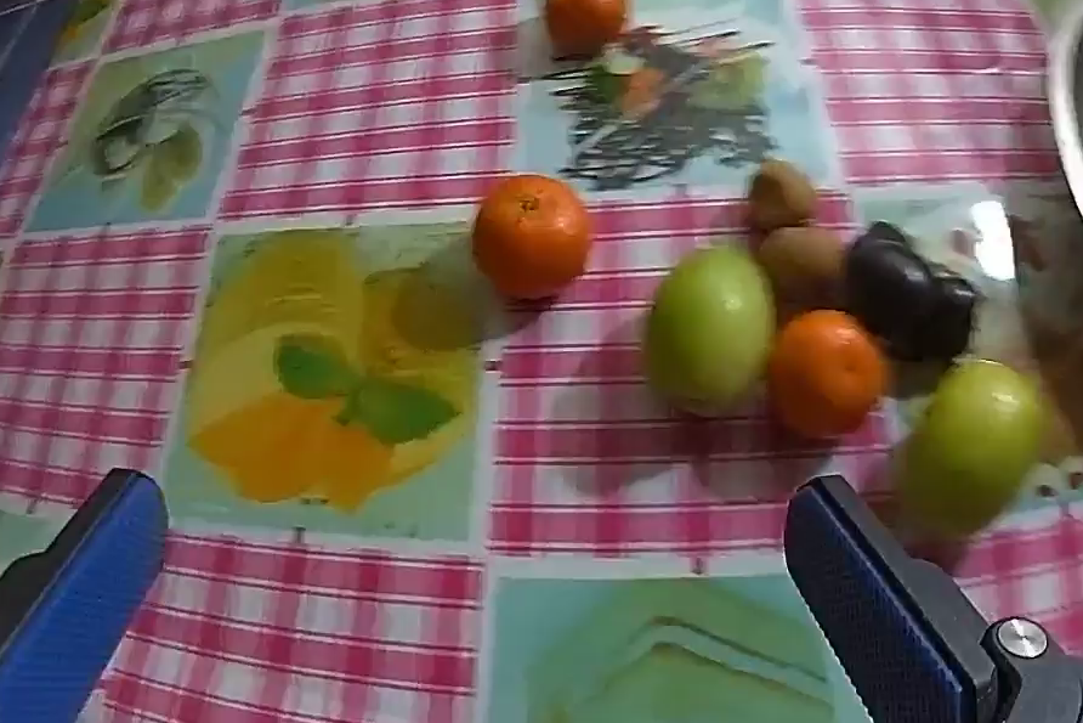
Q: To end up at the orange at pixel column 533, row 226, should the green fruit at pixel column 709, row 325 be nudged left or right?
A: Left.
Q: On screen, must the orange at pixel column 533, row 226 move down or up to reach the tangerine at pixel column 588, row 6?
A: Up.
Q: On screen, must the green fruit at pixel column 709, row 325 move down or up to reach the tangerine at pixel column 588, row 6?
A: Up.
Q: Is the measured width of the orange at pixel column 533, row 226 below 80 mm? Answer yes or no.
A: Yes.
